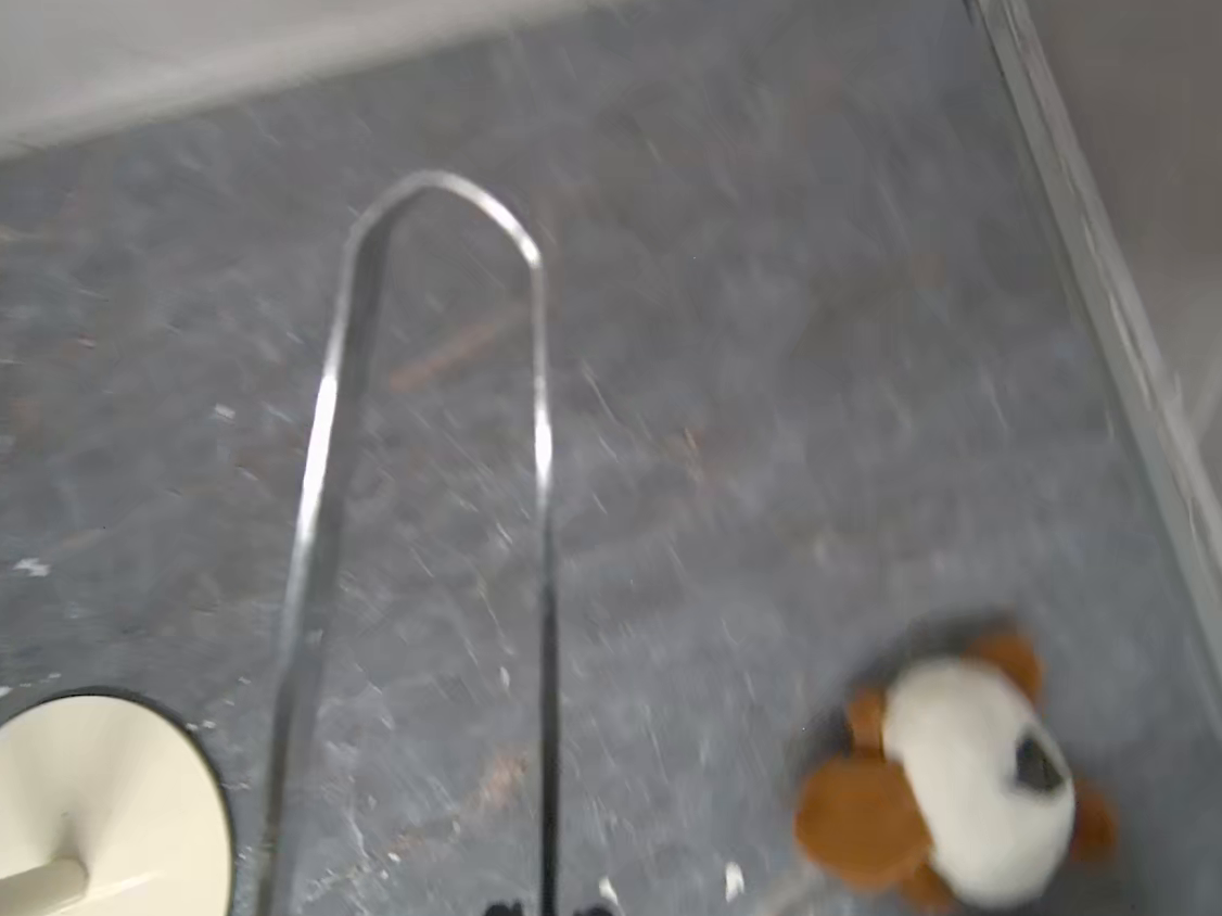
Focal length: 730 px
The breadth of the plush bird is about 9.1 cm.
